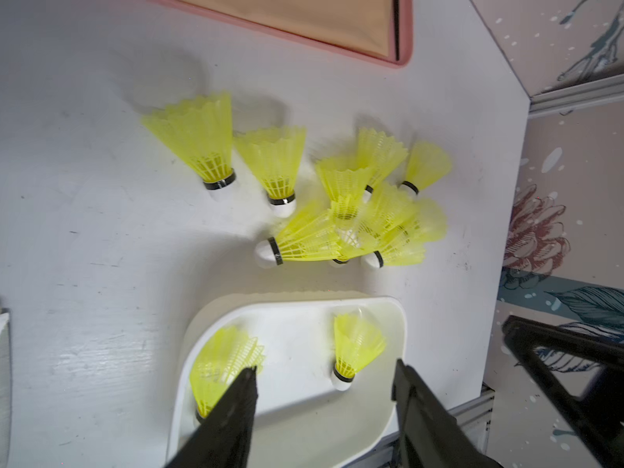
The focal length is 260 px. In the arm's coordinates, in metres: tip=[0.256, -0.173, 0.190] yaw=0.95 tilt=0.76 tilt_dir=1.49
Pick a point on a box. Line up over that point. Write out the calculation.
Box: pixel (303, 405)
Spot straight below the gripper: (204, 274)
Gap right in the image ≈ 0.098 m
Gap up in the image ≈ -0.163 m
Image right, in the arm's axes = (cos(yaw), sin(yaw)) = (cos(0.95), sin(0.95)) = (0.582, 0.813)
Image up, in the arm's axes = (-sin(yaw), cos(yaw)) = (-0.813, 0.582)
Move = gap right × image right + gap up × image up = 0.098 × (0.582, 0.813) + (-0.163) × (-0.813, 0.582) = (0.190, -0.015) m
Goal = tip + move = (0.256, -0.173) + (0.190, -0.015) = (0.446, -0.188) m
Distance to move = √(0.190² + (-0.015)²) = 0.191 m
Lined up to begin with (within 0.02 m)? 0.191 ≥ 0.02, so no
